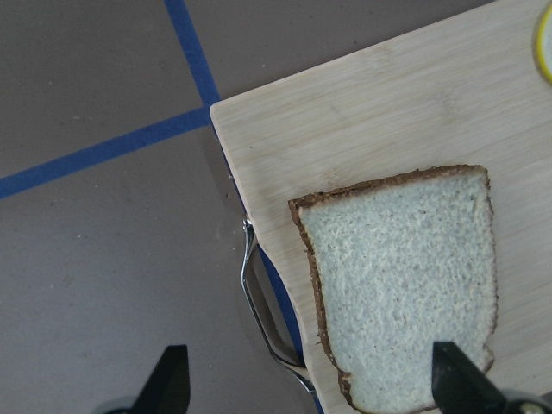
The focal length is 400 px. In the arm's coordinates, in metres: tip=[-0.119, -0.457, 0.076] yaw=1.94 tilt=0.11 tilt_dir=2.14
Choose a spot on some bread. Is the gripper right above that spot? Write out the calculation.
Bread: at (401, 246)
Going straight down, the gripper lands at: (283, 292)
Offset right in the image ≈ 0.062 m
Offset up in the image ≈ 0.030 m
Image right, in the arm's axes = (cos(yaw), sin(yaw)) = (cos(1.94), sin(1.94)) = (-0.361, 0.933)
Image up, in the arm's axes = (-sin(yaw), cos(yaw)) = (-0.933, -0.361)
Move = offset right × image right + offset up × image up = 0.062 × (-0.361, 0.933) + 0.030 × (-0.933, -0.361) = (-0.050, 0.047) m
Goal = tip + move = (-0.119, -0.457) + (-0.050, 0.047) = (-0.169, -0.410) m
Length of the move = √((-0.050)² + 0.047²) = 0.069 m
Lined up (within 0.02 m)? 0.069 ≥ 0.02, so no
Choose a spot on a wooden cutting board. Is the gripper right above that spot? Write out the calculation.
Wooden cutting board: at (453, 90)
Going straight down, the gripper lands at: (283, 292)
Offset right in the image ≈ 0.095 m
Offset up in the image ≈ 0.113 m
Image right, in the arm's axes = (cos(yaw), sin(yaw)) = (cos(1.94), sin(1.94)) = (-0.361, 0.933)
Image up, in the arm's axes = (-sin(yaw), cos(yaw)) = (-0.933, -0.361)
Move = offset right × image right + offset up × image up = 0.095 × (-0.361, 0.933) + 0.113 × (-0.933, -0.361) = (-0.140, 0.048) m
Goal = tip + move = (-0.119, -0.457) + (-0.140, 0.048) = (-0.259, -0.409) m
Length of the move = √((-0.140)² + 0.048²) = 0.148 m
Lined up (within 0.02 m)? 0.148 ≥ 0.02, so no
